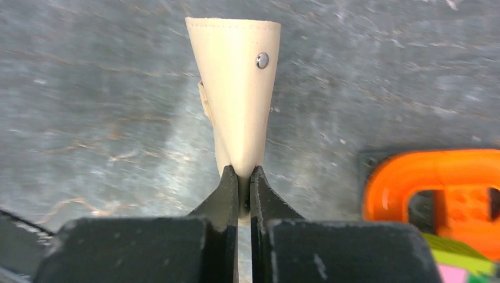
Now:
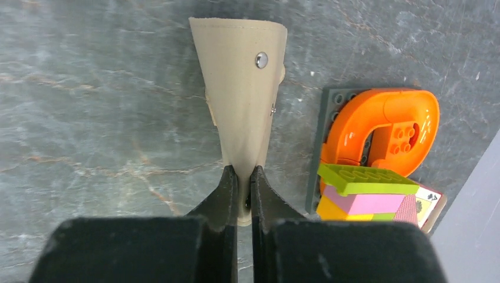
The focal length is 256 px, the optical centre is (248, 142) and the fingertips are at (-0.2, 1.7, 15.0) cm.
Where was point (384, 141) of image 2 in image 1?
[442, 205]
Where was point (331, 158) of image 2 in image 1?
[369, 217]
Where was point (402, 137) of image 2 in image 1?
[468, 202]
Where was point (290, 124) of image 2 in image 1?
[328, 185]
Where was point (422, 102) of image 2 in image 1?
[497, 162]
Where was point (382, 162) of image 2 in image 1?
[444, 229]
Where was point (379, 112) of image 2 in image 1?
[428, 173]
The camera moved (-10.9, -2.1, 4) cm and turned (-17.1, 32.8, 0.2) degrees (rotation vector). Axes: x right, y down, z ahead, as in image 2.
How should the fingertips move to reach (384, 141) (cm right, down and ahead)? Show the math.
Match in image 1: (442, 205)
Lens distortion: small
Without the rotation = (442, 205) rotated by (17.1, -32.8, -0.2) degrees = (265, 121)
Parallax in x = 265 - 384 = -119 px
Pixels from centre = 265 - 248 = 17 px
Depth = (focal length · move right - pixels from centre · move ahead) / parallax = (256 · (-10.9) - 17 · 4) / (-119) = (-2790.4 - 68) / (-119) = -2858.4 / (-119) = 24.0 cm
Right of the camera ≈ 12.9 cm
Down from the camera ≈ -0.1 cm
Offset = (right, down, depth) - fingertips = (12.9, -0.1, 24.0) - (-0.2, 1.7, 15.0) = (13.1, -1.8, 9.0) cm
Between the fingers? no
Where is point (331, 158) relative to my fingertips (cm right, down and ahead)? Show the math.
Match in image 1: (369, 217)
Lens distortion: small
Without the rotation = (369, 217) rotated by (17.1, -32.8, -0.2) degrees = (212, 134)
Parallax in x = 212 - 331 = -119 px
Pixels from centre = 212 - 248 = -36 px
Depth = (focal length · move right - pixels from centre · move ahead) / parallax = (256 · (-10.9) - (-36) · 4) / (-119) = (-2790.4 - (-144)) / (-119) = -2646.4 / (-119) = 22.2 cm
Right of the camera = (x - centre x) · depth / focal length = (331 - 248) · 22.2 / 256 = 7.2 cm
Down from the camera = (y - centre y) · depth / focal length = (158 - 142) · 22.2 / 256 = 1.4 cm
Offset = (right, down, depth) - fingertips = (7.2, 1.4, 22.2) - (-0.2, 1.7, 15.0) = (7.4, -0.3, 7.2) cm
Between the fingers? no
